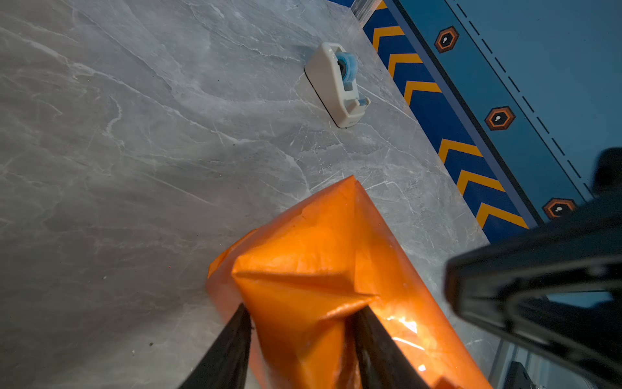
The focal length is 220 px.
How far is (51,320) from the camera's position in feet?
0.45

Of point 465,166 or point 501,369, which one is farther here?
point 465,166

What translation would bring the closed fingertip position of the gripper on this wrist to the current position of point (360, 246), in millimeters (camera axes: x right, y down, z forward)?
(28, -26, 10)

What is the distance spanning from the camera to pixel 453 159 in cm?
52.8

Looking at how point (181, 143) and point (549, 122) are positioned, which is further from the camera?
point (549, 122)

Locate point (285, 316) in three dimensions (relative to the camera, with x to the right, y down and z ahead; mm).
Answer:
(-6, 40, 75)

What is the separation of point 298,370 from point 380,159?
34.5cm

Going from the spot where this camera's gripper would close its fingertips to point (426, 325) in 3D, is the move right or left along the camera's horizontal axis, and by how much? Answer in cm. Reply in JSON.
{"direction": "right", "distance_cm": 6.1}

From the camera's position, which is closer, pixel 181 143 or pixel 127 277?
pixel 127 277

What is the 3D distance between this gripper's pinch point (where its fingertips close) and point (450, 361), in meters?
0.08

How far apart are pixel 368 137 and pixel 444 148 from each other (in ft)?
0.92

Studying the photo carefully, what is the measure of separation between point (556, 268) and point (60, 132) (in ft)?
0.96

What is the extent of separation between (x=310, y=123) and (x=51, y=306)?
0.974 feet

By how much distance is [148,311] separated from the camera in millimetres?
161

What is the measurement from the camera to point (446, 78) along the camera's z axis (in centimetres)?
49.9

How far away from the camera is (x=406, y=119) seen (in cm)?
47.6

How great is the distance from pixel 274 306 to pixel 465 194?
60.5 centimetres

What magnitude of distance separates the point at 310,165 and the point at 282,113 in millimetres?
78

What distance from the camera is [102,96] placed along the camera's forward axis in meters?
0.20

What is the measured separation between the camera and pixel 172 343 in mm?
161

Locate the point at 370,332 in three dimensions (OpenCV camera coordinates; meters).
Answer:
(0.023, 0.045, 0.075)

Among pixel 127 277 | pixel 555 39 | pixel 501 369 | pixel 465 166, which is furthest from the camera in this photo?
pixel 465 166

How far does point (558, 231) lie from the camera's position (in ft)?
0.21

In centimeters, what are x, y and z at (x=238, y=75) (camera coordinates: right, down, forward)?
(-8.5, -14.2, 28.8)

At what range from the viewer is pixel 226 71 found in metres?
0.28

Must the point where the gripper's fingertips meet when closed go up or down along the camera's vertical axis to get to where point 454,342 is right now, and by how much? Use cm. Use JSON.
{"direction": "down", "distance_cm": 2.1}

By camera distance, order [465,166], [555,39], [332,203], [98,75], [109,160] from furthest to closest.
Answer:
1. [465,166]
2. [555,39]
3. [98,75]
4. [109,160]
5. [332,203]
